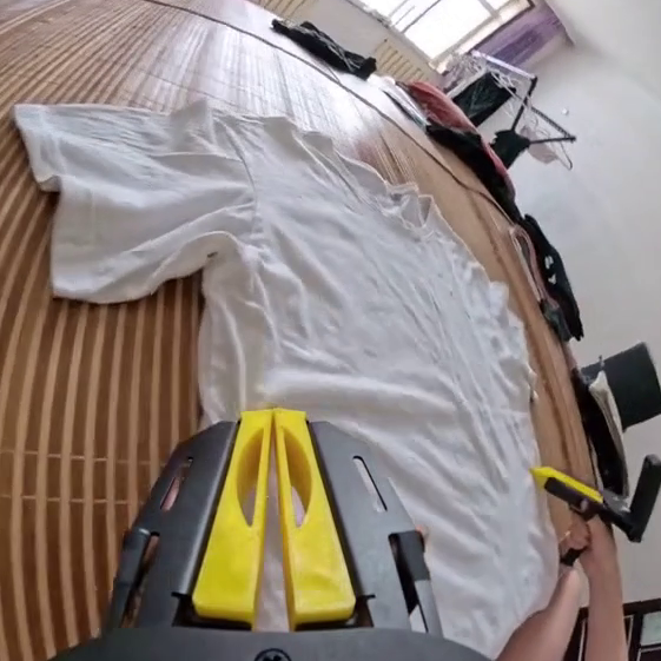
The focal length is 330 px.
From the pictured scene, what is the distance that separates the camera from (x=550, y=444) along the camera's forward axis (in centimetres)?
54.8

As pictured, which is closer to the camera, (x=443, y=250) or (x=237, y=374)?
(x=237, y=374)

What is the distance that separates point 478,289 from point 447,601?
0.488 meters

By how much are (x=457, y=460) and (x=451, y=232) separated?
1.399ft

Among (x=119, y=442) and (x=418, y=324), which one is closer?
(x=119, y=442)

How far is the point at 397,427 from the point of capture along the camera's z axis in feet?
0.864

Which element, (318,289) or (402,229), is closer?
(318,289)

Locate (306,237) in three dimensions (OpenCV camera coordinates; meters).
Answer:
(-0.020, -0.085, 0.300)

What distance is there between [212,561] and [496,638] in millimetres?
400

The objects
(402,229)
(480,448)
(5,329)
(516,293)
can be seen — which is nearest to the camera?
(5,329)

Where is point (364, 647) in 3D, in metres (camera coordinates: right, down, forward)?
(0.009, 0.051, 0.038)

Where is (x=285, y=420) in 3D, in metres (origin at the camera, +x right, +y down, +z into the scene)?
(-0.015, 0.031, 0.112)

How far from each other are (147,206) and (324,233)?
170 millimetres

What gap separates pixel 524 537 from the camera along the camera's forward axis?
1.151 feet

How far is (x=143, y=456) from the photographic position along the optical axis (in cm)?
13.4

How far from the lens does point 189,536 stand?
60mm

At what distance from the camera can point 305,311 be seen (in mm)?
255

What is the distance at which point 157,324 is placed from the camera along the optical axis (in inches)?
6.77

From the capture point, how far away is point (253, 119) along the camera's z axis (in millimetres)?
350

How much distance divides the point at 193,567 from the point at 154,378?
12.4cm

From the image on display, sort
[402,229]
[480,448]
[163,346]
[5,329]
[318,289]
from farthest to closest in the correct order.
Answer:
1. [402,229]
2. [480,448]
3. [318,289]
4. [163,346]
5. [5,329]

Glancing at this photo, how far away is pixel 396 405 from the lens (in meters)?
0.274

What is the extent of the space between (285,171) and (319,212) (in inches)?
2.30
